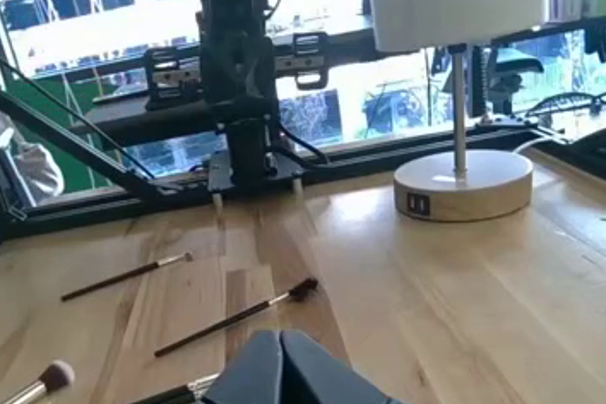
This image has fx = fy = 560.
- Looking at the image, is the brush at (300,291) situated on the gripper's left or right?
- Right.
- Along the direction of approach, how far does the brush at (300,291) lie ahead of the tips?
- 0.344 m.
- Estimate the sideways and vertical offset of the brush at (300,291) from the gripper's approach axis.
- 0.048 m to the right, 0.141 m down.
